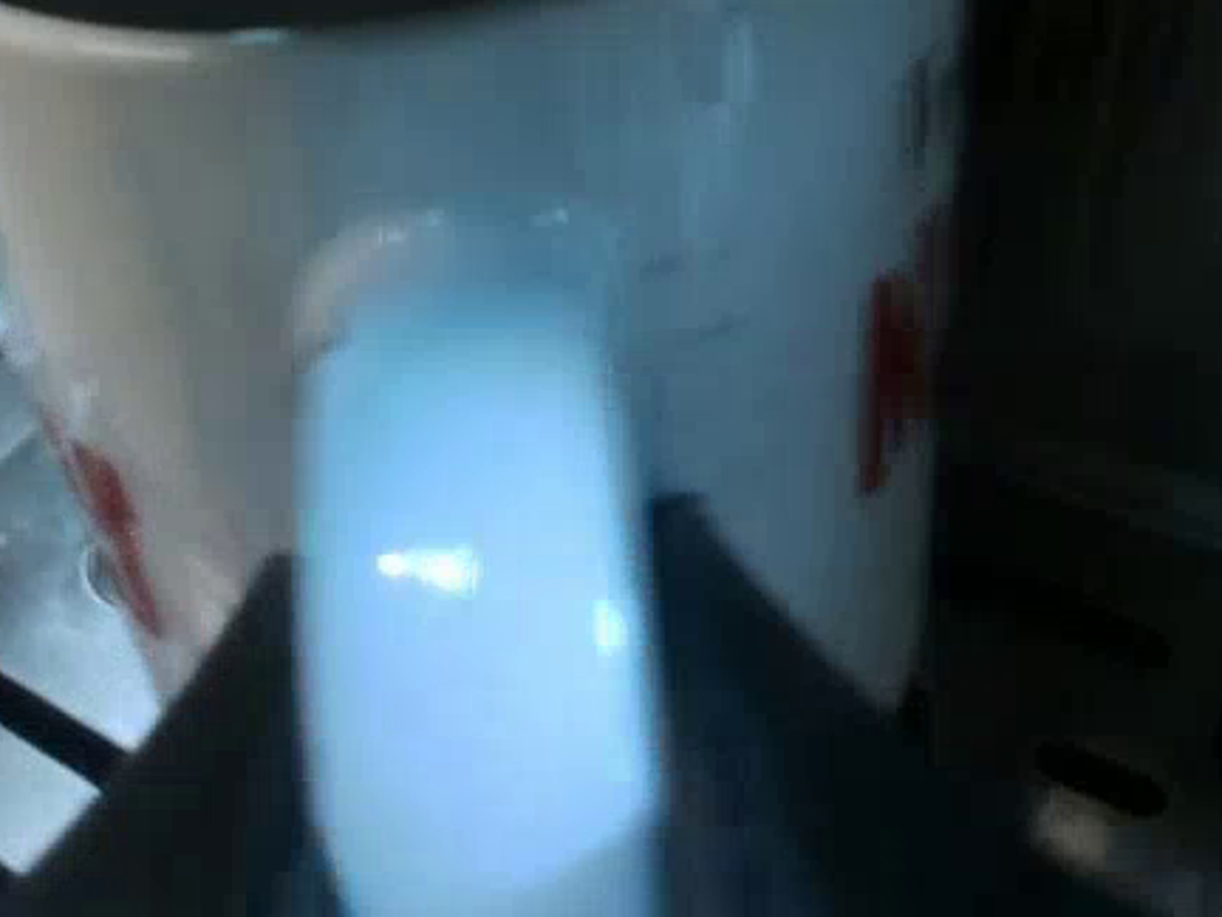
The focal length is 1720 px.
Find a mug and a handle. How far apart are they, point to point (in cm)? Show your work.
Mug: pixel (536, 236), depth ≈ 10.0 cm
Handle: pixel (479, 725), depth ≈ 8.1 cm
Difference across the image ≈ 2.4 cm
Depth difference = 10.0 − 8.1 = 1.9 cm
Straight-line distance = √(difference across the image² + depth difference²) = √(2.4² + 1.9²) = 3.1 cm
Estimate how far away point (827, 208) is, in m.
0.114
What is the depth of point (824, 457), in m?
0.131
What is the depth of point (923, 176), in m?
0.124
